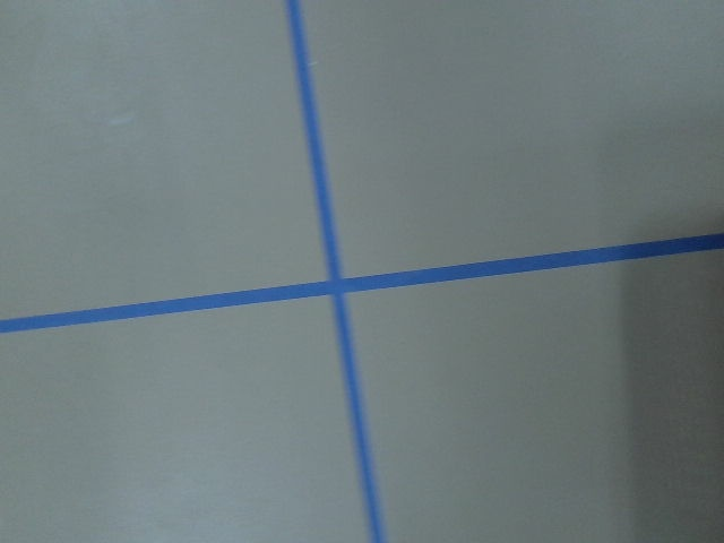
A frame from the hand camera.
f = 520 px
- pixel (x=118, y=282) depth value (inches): 15.7
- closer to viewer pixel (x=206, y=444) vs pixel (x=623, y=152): pixel (x=623, y=152)
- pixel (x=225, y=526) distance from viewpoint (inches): 15.9
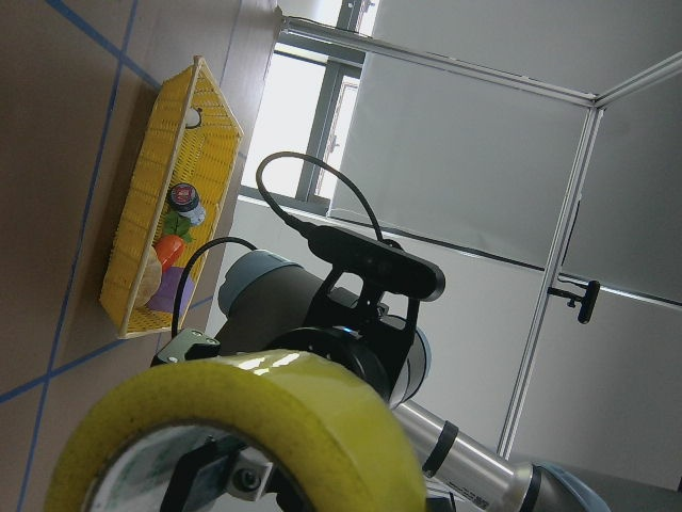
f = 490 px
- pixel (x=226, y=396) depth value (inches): 5.3
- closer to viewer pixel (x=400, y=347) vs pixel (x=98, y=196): pixel (x=400, y=347)
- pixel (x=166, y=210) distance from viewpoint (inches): 33.3
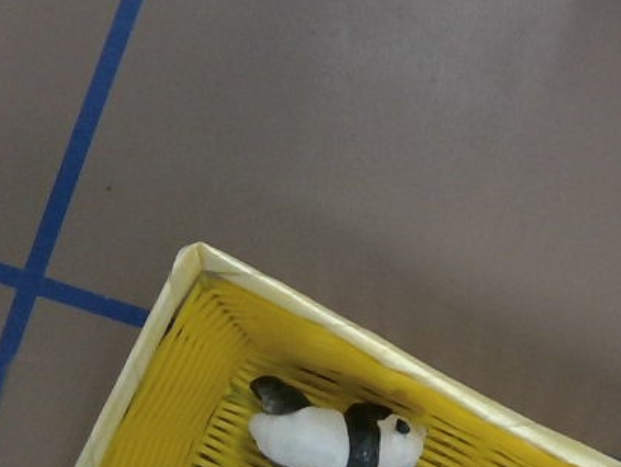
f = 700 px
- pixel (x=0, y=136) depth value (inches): 13.9
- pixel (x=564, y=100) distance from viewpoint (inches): 13.9
